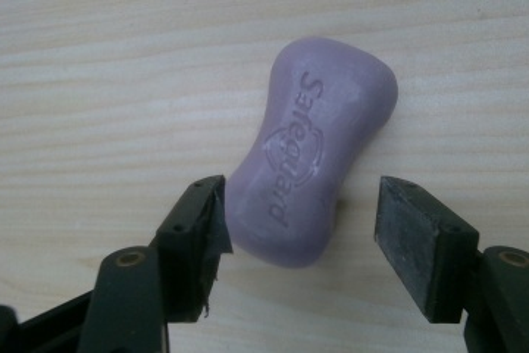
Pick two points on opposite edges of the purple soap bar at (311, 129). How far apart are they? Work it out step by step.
Actual size ~ 9.7 cm
Opposite edges: (251, 253), (352, 47)
Size in pixels = sqrt((352 - 251)**2 + (253 - 47)**2) = 229 px
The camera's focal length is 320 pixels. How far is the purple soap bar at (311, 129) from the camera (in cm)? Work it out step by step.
Distance = focal length * actual size / size in pixels = 320 * 9.7 / 229 = 13.6 cm
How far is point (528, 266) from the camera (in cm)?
6.3
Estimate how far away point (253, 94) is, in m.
0.161
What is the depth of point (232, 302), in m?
0.175
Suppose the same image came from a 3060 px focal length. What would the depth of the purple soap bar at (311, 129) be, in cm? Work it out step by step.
Distance = focal length * actual size / size in pixels = 3060 * 9.7 / 229 = 129.6 cm
